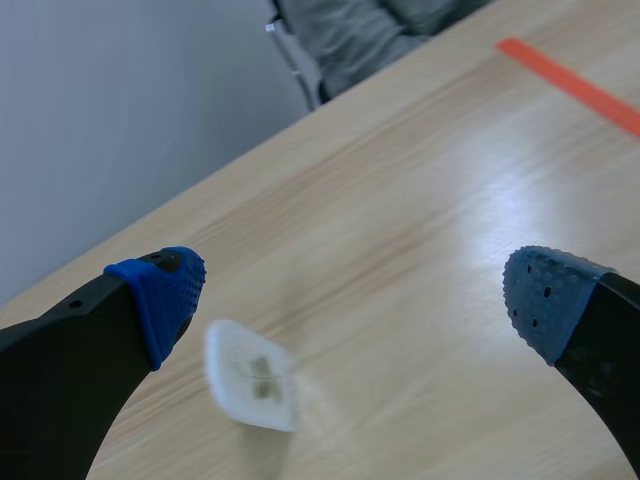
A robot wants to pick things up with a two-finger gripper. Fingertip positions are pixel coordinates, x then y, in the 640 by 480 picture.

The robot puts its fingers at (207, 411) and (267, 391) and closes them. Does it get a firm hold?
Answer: Yes

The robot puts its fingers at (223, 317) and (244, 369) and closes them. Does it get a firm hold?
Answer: No

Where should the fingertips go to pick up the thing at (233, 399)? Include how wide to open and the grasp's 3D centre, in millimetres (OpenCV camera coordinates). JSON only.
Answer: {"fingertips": [[211, 405], [256, 322]], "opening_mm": 64, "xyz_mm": [-64, 83, 281]}

